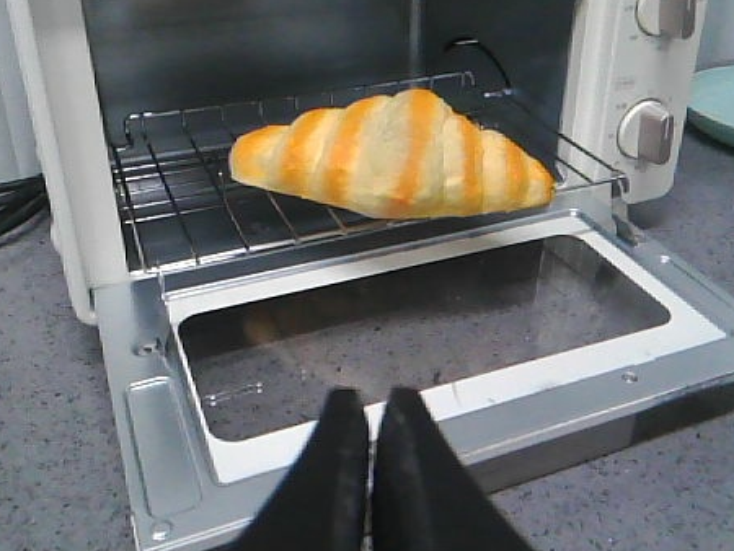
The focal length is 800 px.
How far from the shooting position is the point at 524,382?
34.2cm

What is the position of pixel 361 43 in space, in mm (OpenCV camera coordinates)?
(-4, -174, 591)

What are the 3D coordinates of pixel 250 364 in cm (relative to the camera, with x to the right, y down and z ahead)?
(-5.9, 4.5, 41.3)

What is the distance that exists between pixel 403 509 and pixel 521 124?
0.46 metres

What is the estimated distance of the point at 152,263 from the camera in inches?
16.25

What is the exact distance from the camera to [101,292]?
1.302 ft

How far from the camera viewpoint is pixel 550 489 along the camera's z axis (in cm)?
33.9

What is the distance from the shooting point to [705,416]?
0.37 m

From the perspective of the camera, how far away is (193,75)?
1.800ft

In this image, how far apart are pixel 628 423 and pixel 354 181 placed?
158mm

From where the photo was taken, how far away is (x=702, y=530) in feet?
1.05

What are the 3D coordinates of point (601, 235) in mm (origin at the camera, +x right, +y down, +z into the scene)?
(130, -22, 445)

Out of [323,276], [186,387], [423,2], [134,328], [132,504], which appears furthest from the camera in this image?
[423,2]

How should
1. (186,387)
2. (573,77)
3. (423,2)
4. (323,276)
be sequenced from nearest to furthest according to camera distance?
(186,387)
(323,276)
(573,77)
(423,2)

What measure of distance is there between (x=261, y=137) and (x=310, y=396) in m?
0.13

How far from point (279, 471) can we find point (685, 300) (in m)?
0.21

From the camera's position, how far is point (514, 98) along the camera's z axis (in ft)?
1.71

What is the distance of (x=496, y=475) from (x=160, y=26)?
1.195ft

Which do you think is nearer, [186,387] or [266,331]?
[186,387]

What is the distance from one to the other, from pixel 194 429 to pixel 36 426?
4.13 inches

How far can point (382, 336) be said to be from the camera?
0.43 metres

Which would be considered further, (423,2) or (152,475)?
(423,2)
